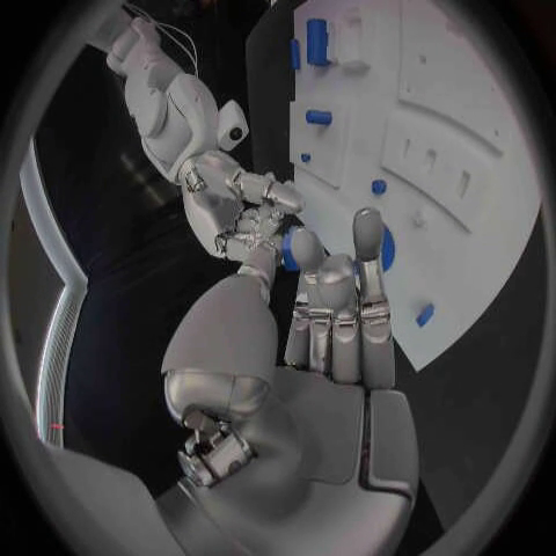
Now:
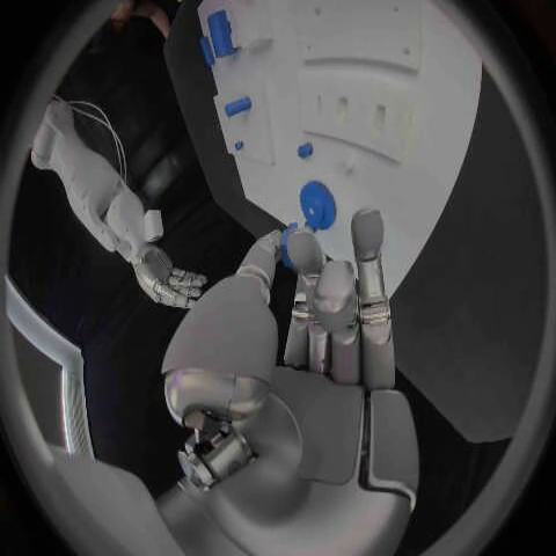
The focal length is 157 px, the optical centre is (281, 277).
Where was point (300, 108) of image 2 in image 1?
[385, 143]
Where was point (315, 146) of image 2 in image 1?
[390, 187]
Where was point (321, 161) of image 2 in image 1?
[393, 204]
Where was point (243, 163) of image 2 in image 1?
[304, 177]
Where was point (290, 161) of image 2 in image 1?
[358, 193]
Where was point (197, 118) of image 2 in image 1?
[263, 118]
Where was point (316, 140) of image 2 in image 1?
[393, 181]
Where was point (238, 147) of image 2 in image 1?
[304, 159]
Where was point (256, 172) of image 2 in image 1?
[315, 190]
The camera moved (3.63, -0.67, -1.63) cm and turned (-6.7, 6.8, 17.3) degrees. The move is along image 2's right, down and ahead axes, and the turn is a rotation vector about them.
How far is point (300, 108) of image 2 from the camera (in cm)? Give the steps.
Same point in image 1: (385, 143)
Lens distortion: too large to triangulate
Estimated depth ≈ 13.7 cm
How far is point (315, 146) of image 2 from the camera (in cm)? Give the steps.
Same point in image 1: (390, 187)
Lens distortion: too large to triangulate
Estimated depth ≈ 16.2 cm
